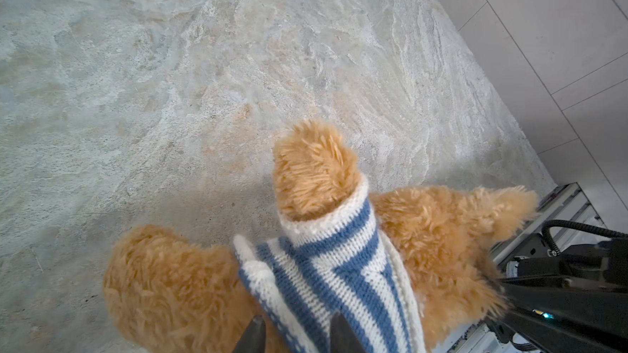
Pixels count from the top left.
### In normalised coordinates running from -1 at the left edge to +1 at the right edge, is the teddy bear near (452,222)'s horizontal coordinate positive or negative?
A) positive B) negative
A) positive

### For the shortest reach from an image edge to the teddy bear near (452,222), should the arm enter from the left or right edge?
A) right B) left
A) right

